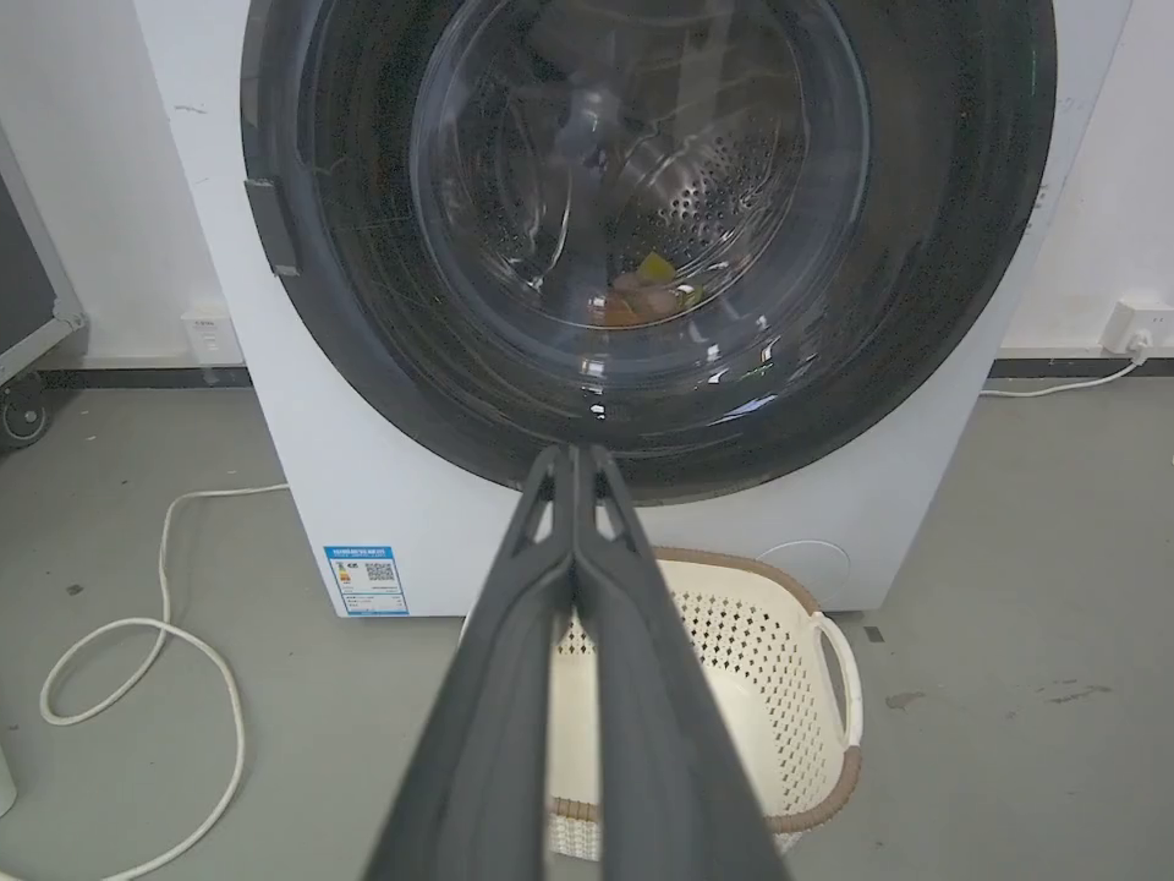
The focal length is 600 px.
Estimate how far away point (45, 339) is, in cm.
98.2
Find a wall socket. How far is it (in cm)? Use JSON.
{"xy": [1142, 313], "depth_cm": 103.6}
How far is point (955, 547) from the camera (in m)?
0.794
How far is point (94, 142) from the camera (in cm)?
89.9
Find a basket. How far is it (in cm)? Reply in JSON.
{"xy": [757, 622], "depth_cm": 59.1}
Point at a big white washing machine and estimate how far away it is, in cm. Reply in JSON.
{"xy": [631, 224], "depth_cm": 45.6}
